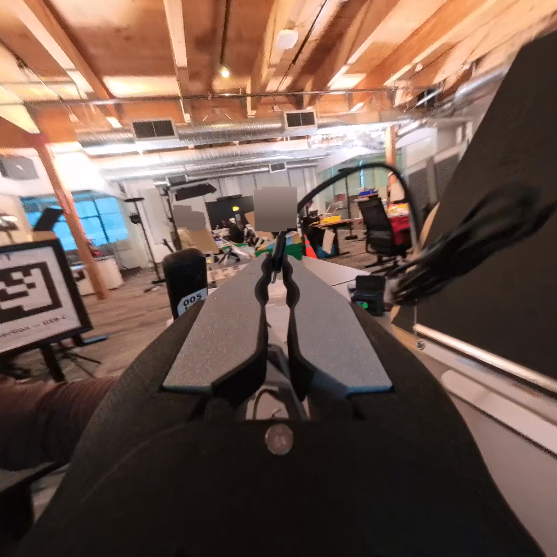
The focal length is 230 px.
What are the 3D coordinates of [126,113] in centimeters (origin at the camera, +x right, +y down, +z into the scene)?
(-276.0, -299.1, 423.1)

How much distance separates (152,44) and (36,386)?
14.387ft

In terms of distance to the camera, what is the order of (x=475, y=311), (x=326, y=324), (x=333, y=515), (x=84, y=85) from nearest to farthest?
(x=333, y=515), (x=326, y=324), (x=475, y=311), (x=84, y=85)

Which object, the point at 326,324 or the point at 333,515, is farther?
the point at 326,324

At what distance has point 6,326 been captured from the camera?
60.9 cm

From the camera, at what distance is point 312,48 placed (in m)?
3.676

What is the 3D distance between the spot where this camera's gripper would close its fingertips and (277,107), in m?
5.972

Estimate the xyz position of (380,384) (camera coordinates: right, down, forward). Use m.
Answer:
(0.028, 0.030, 0.065)

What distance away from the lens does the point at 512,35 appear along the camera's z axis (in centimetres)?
390.8

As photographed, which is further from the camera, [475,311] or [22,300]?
[22,300]

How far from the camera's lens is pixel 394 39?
3793mm

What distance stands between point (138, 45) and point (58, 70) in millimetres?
1169

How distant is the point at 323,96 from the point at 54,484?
6553mm

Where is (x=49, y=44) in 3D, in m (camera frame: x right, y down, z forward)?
(-2.315, -2.368, 2.365)

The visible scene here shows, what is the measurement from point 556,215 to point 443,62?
6.550m

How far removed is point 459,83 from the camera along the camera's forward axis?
485.1 cm

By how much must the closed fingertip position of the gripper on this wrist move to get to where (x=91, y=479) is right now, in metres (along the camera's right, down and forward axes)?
(-0.037, 0.055, -0.106)

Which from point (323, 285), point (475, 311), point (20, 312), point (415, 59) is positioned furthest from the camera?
point (415, 59)

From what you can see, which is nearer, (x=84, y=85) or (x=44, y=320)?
(x=44, y=320)

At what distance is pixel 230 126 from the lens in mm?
4301

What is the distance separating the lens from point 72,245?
4770 mm

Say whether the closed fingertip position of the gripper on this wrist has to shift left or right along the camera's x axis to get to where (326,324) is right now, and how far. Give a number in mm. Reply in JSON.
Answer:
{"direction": "right", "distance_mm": 18}

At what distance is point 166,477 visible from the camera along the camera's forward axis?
44 millimetres

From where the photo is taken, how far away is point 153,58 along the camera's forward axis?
326.7cm

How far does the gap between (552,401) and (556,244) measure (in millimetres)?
149

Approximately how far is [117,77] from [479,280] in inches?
203.98

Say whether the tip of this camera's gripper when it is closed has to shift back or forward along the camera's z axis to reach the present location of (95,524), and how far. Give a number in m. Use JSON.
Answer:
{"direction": "back", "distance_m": 0.114}
